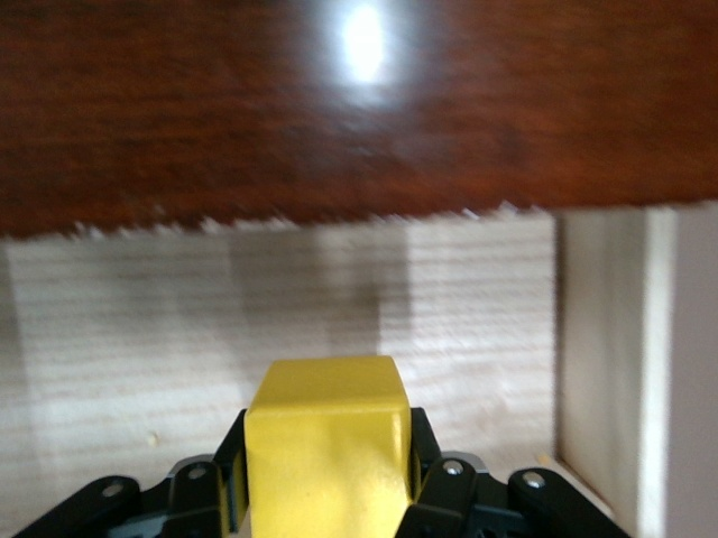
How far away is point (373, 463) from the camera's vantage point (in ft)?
0.420

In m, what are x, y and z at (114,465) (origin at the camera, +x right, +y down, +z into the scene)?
(-0.107, 0.085, 0.187)

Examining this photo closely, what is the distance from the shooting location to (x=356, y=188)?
0.098m

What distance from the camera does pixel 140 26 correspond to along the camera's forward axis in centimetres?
9.2

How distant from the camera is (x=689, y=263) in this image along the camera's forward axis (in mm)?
281

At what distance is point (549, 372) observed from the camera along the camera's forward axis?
0.669 feet

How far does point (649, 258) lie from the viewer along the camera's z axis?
0.495ft

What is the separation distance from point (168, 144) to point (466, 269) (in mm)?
137

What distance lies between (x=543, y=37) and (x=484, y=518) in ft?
0.376

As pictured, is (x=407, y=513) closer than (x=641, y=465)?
Yes

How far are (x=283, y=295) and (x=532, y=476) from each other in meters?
0.117

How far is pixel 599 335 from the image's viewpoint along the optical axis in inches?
6.95

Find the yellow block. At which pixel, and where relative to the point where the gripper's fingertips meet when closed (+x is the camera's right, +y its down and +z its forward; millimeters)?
(325,453), offset (0, -6, -36)

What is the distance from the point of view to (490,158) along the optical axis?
10.1cm

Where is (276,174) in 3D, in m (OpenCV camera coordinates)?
(-0.019, -0.021, 0.096)

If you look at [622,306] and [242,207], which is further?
[622,306]

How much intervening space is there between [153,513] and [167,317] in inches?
3.68
